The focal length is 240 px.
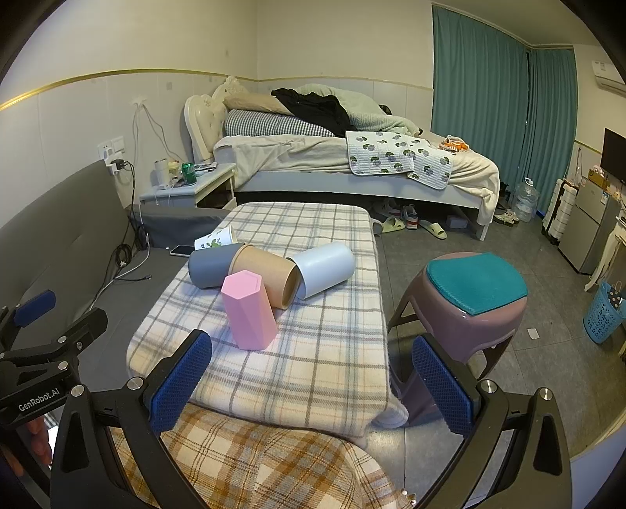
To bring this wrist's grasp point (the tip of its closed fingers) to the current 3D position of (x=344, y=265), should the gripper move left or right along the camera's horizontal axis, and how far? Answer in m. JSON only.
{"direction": "right", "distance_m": 0.049}

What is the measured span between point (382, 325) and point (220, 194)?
1.329 m

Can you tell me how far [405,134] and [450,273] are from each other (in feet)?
4.233

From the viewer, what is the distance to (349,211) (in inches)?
25.77

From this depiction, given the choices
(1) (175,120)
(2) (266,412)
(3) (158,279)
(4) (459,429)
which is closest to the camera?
(4) (459,429)

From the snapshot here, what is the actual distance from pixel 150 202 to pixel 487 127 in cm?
360.8

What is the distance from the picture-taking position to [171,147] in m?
1.189

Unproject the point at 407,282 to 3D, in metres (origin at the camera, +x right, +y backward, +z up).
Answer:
(0.485, -1.169, -0.097)

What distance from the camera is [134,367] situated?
0.261 m

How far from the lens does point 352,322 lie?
0.347 m

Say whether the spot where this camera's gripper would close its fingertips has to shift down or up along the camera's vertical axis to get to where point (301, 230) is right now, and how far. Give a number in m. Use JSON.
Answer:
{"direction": "up", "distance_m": 0.116}

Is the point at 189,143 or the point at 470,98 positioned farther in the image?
the point at 470,98

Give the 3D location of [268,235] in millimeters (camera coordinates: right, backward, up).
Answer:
(-102, -553, 64)

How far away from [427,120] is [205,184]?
2.616 m

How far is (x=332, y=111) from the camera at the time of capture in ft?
4.738

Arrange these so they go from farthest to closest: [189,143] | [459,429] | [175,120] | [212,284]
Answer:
[189,143]
[175,120]
[212,284]
[459,429]

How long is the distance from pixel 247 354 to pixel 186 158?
1.554 metres

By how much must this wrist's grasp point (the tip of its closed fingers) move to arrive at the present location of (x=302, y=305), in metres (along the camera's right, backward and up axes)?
(-0.017, -0.248, -0.029)

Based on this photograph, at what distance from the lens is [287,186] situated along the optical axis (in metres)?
1.466

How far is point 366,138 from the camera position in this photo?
1331 mm

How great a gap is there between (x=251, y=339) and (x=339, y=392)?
0.129 meters

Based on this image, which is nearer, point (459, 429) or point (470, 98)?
point (459, 429)

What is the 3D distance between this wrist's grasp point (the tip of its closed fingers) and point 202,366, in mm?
63

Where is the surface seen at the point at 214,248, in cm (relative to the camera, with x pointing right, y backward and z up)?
(-16.8, -38.9, 2.5)

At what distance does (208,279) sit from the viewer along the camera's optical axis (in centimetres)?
37.8

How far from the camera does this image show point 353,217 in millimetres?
625

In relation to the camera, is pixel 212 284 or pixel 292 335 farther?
pixel 212 284
